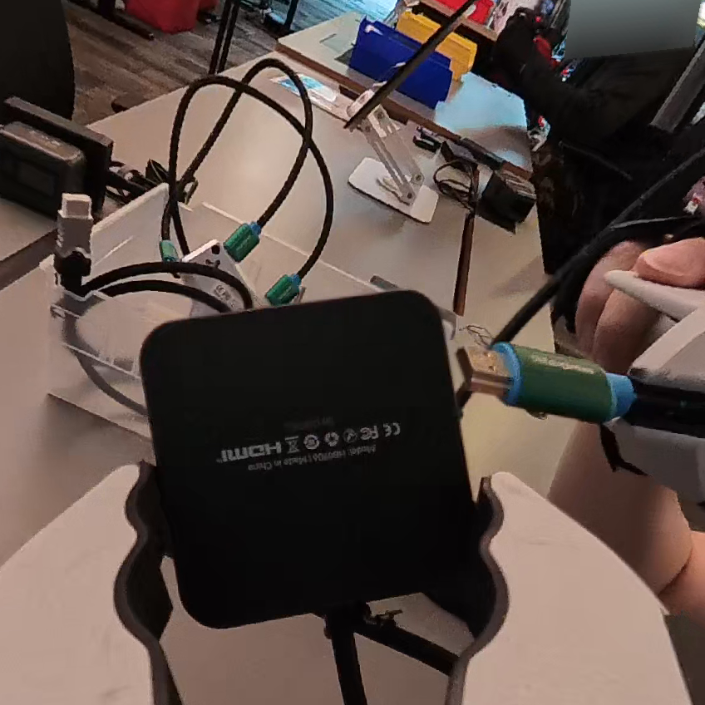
How far is the spot at pixel <421, 321> located from the spot at pixel <312, 514> in centimeters? Roughly is fine. -> Straight line: 4 centimetres.
From where the camera stands, is the spot at pixel <421, 321> or the spot at pixel <142, 34> closer? -> The spot at pixel <421, 321> is nearer the lens.
The spot at pixel <312, 514> vs the spot at pixel <15, 106>: is the first one farther from the camera? Write 1 for yes and 0 for no. -> 0
